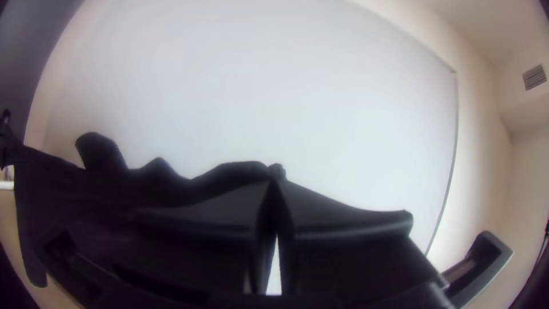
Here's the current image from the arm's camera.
Please estimate how far the spot at (406, 84) lies from the spot at (262, 62). (Unit: cm) Just the number.
52.2
Tell me the distance from the camera to the spot at (381, 106). (Unit: cm) Just the number.
56.8
Depth of the spot at (433, 127) from the viewer in cm? Just the number.
57.8
